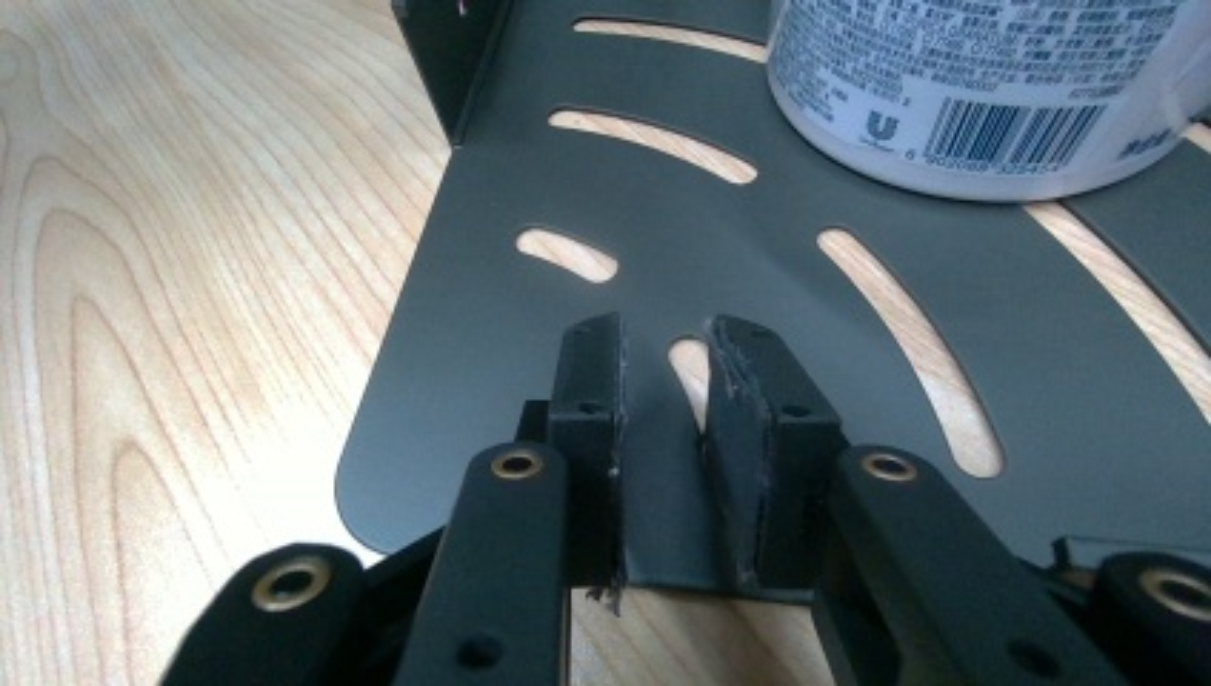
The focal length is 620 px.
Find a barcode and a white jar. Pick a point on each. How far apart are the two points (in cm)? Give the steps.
Barcode: pixel (986, 135), depth: about 11.1 cm
White jar: pixel (1003, 101), depth: about 10.5 cm
Gap across the image: about 0.4 cm
Depth gap = 11.1 - 10.5 = 0.6 cm
Total distance = sqrt(gap across the image^2 + depth gap^2) = sqrt(0.4^2 + 0.6^2) = 0.7 cm
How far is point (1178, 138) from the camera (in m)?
0.12
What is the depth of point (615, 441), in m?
0.07
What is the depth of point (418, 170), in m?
0.16
